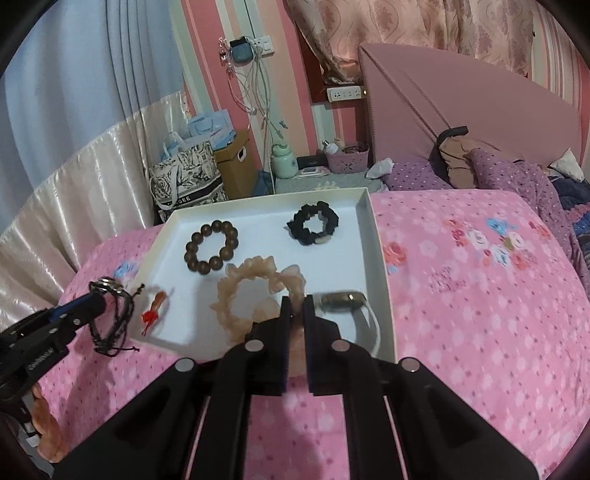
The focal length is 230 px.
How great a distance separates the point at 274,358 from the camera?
0.071m

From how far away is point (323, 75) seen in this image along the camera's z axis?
77.1cm

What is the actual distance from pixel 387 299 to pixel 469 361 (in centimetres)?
11.2

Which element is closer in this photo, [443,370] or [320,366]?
[320,366]

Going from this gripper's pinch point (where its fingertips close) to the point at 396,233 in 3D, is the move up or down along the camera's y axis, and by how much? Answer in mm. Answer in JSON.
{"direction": "up", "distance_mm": 47}

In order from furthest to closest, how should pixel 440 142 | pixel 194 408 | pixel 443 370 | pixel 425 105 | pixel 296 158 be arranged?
pixel 296 158 > pixel 440 142 > pixel 425 105 > pixel 443 370 > pixel 194 408

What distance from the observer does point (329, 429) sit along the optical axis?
0.146 m

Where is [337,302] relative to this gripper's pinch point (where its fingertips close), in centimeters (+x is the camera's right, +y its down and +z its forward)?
(3.6, 1.7, 6.4)

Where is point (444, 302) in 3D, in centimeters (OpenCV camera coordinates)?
(15.7, 6.3, 19.6)

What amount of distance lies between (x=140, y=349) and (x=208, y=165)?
62.3 centimetres

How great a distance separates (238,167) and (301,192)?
645mm

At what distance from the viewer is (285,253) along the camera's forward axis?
29.4 centimetres

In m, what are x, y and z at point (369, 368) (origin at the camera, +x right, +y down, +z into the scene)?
(0.023, 0.039, 0.060)

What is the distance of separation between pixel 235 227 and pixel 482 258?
0.357 metres

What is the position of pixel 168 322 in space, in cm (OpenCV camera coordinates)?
(-16.5, 10.4, 25.0)

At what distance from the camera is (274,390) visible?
2.43 inches

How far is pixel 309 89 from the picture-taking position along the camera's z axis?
821 mm

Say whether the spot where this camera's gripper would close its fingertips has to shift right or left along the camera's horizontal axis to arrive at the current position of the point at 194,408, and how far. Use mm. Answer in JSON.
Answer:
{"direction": "left", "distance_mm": 32}

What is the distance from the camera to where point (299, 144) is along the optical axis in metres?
1.010

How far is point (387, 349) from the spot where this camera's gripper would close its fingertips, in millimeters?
101

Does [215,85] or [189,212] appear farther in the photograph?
[215,85]

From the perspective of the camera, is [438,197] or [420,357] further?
[438,197]

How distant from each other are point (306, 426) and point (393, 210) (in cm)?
28.9

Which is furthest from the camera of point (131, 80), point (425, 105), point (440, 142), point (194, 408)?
point (440, 142)

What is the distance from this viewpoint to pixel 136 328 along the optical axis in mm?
246

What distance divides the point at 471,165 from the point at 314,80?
0.736 metres

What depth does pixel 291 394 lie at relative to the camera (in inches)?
6.91
